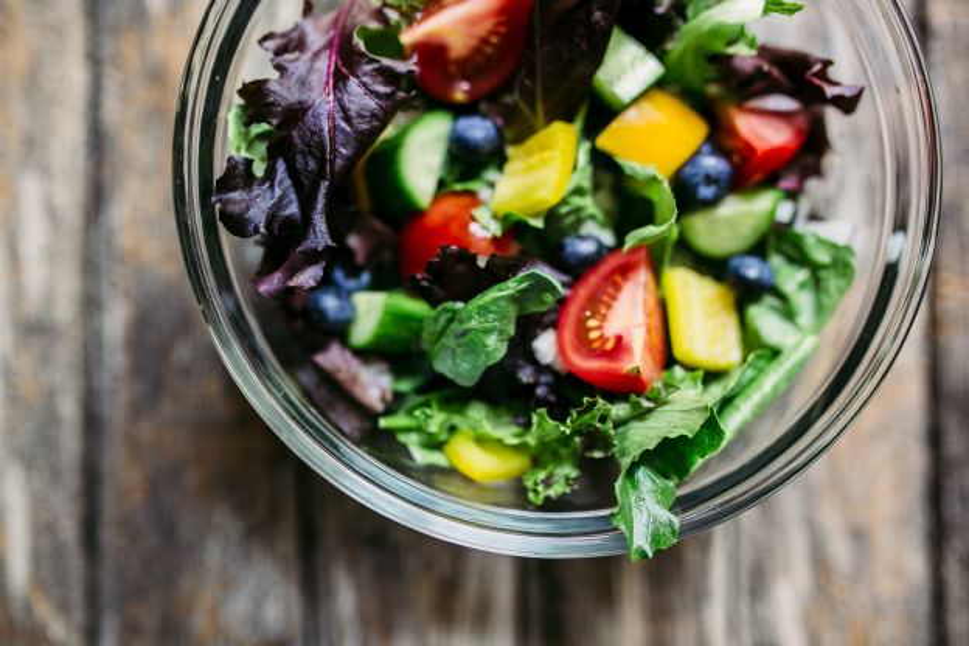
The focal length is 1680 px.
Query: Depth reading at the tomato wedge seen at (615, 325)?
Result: 16.7 inches
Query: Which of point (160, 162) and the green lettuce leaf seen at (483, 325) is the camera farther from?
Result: Point (160, 162)
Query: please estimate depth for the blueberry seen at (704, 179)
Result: 17.1 inches
